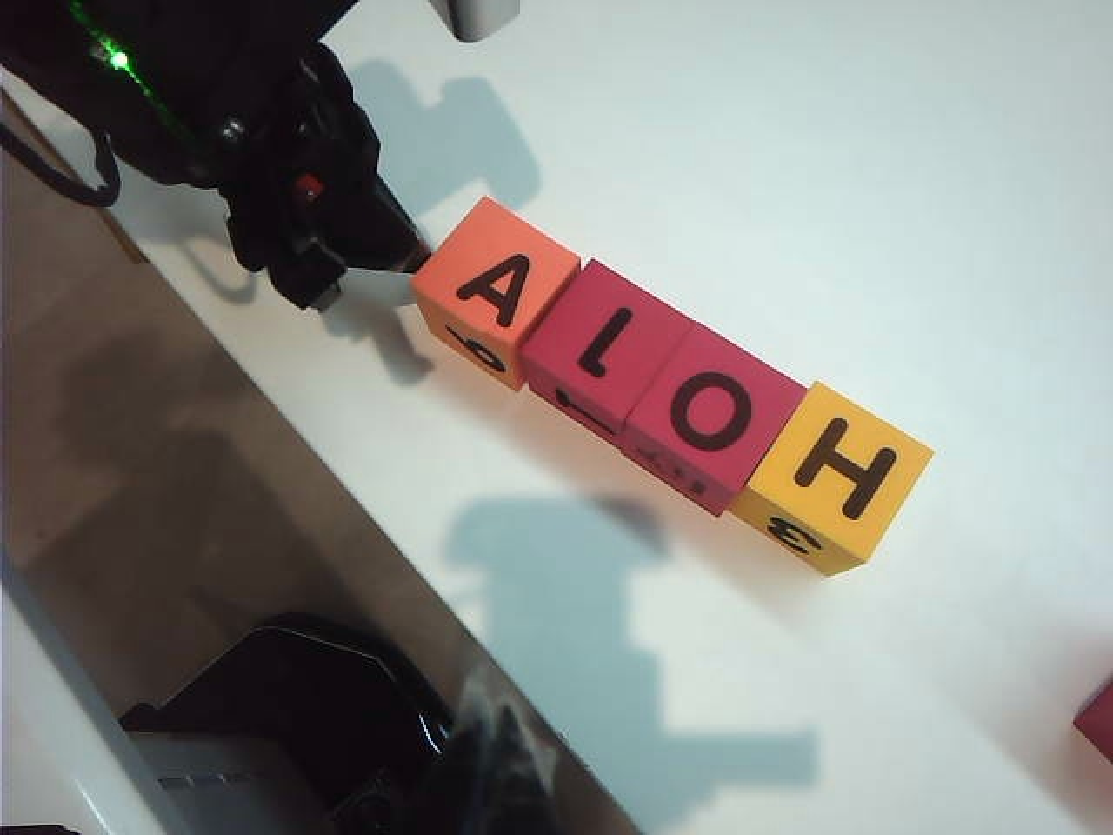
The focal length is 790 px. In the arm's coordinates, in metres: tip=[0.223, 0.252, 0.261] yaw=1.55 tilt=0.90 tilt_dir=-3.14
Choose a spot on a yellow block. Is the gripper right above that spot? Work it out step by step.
Yellow block: pixel (837, 474)
Going straight down, the gripper lands at: (564, 711)
Offset right in the picture ≈ 0.099 m
Offset up in the picture ≈ 0.083 m
Picture right, in the arm's axes = (cos(yaw), sin(yaw)) = (cos(1.55), sin(1.55)) = (0.021, 1.000)
Picture up, in the arm's axes = (-sin(yaw), cos(yaw)) = (-1.000, 0.021)
Move = offset right × picture right + offset up × picture up = 0.099 × (0.021, 1.000) + 0.083 × (-1.000, 0.021) = (-0.081, 0.101) m
Goal = tip + move = (0.223, 0.252) + (-0.081, 0.101) = (0.142, 0.353) m
Length of the move = √((-0.081)² + 0.101²) = 0.129 m
Lined up (within 0.02 m)? 0.129 ≥ 0.02, so no
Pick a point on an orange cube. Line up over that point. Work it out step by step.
Orange cube: pixel (496, 273)
Going straight down, the gripper lands at: (564, 711)
Offset right in the picture ≈ -0.029 m
Offset up in the picture ≈ 0.163 m
Picture right, in the arm's axes = (cos(yaw), sin(yaw)) = (cos(1.55), sin(1.55)) = (0.021, 1.000)
Picture up, in the arm's axes = (-sin(yaw), cos(yaw)) = (-1.000, 0.021)
Move = offset right × picture right + offset up × picture up = -0.029 × (0.021, 1.000) + 0.163 × (-1.000, 0.021) = (-0.164, -0.026) m
Goal = tip + move = (0.223, 0.252) + (-0.164, -0.026) = (0.059, 0.226) m
Length of the move = √((-0.164)² + (-0.026)²) = 0.166 m
Lined up before moving (within 0.02 m)? 0.166 ≥ 0.02, so no
